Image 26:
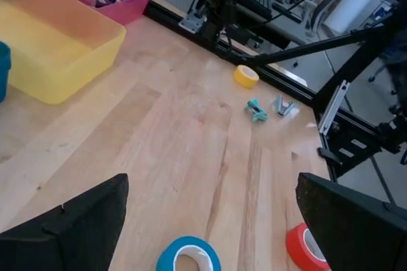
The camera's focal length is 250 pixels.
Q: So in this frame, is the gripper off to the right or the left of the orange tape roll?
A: left
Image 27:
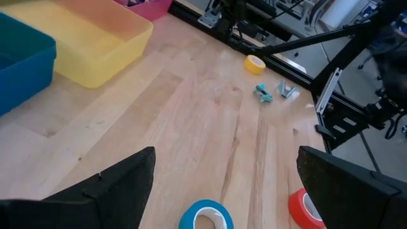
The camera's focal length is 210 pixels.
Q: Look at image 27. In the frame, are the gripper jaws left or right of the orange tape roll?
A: left
